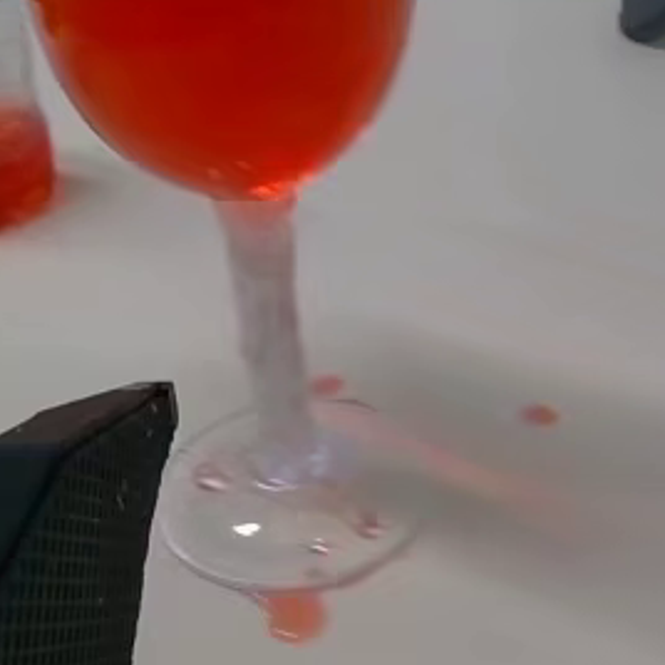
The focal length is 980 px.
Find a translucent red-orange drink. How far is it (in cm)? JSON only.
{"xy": [214, 70], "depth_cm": 15.8}
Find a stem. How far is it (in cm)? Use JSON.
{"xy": [259, 227], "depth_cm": 19.5}
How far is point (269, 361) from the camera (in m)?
0.222
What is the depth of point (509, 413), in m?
0.278
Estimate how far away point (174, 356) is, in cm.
30.8
